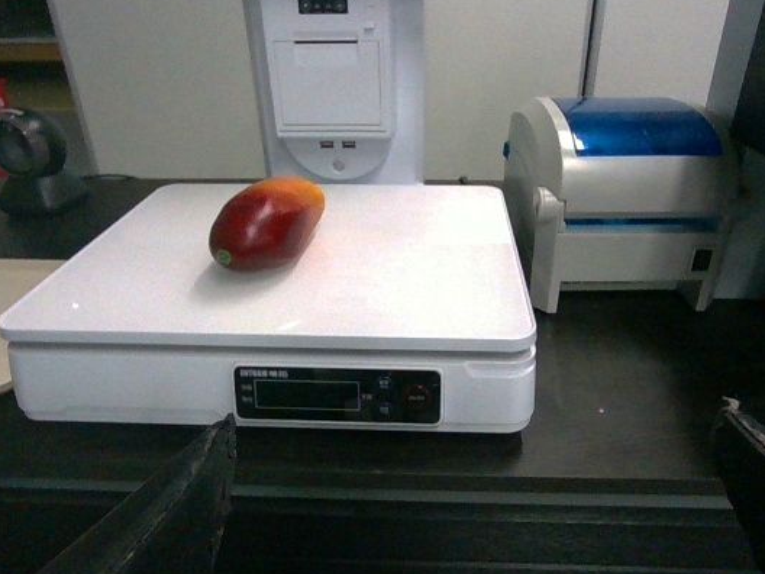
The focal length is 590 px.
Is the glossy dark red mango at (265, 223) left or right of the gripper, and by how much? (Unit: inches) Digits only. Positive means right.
-5
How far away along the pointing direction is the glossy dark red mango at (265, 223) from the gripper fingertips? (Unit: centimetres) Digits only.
30
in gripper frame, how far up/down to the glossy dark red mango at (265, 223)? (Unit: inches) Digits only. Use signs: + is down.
3
